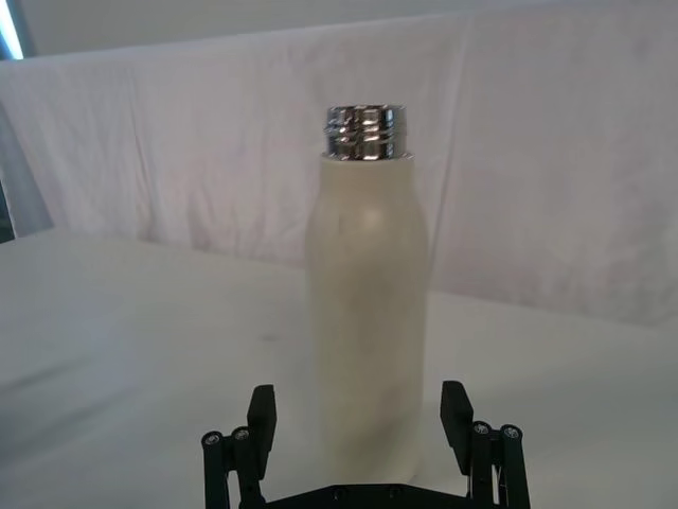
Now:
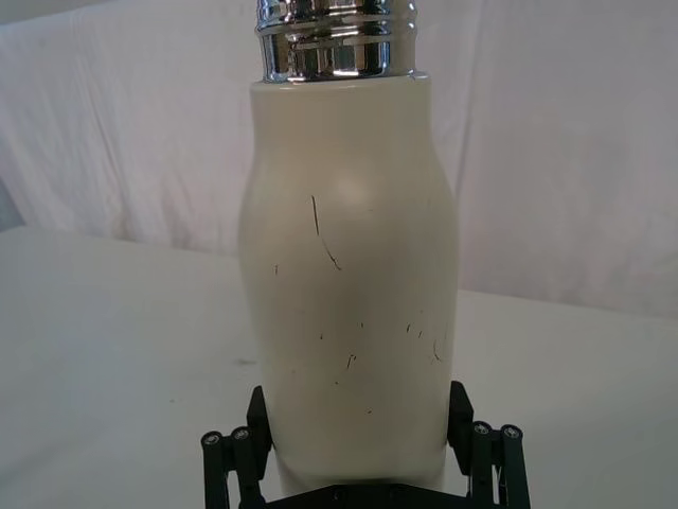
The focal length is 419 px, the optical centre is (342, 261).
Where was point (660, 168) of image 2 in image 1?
[591, 203]
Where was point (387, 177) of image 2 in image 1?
[392, 205]
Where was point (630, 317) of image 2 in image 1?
[568, 316]
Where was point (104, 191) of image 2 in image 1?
[134, 199]
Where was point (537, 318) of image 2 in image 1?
[497, 315]
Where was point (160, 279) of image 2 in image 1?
[190, 276]
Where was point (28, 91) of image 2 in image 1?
[74, 111]
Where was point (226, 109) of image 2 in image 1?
[252, 137]
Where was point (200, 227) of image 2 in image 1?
[220, 234]
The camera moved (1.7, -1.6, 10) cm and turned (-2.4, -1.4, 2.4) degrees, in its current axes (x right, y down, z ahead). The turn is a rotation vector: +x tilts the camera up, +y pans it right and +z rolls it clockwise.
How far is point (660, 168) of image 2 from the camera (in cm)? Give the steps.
In image 1: (591, 203)
Lens distortion: small
Corrected for the turn = (591, 203) rotated by (2.4, 1.4, -2.4) degrees = (604, 173)
Disparity in x = 604 - 660 = -56 px
Pixels from centre = 604 - 342 = 262 px
Depth = (focal length × move right - pixels from centre × move ahead) / disparity = (419 × 1.7 - 262 × 10) / (-56) = (712.3 - 2620) / (-56) = -1907.7 / (-56) = 34.1 cm
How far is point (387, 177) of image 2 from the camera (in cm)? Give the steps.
In image 1: (392, 205)
Lens distortion: small
Corrected for the turn = (392, 205) rotated by (2.4, 1.4, -2.4) degrees = (400, 185)
Disparity in x = 400 - 387 = 13 px
Pixels from centre = 400 - 342 = 58 px
Depth = (focal length × move right - pixels from centre × move ahead) / disparity = (419 × 1.7 - 58 × 10) / 13 = (712.3 - 580) / 13 = 132.3 / 13 = 10.2 cm
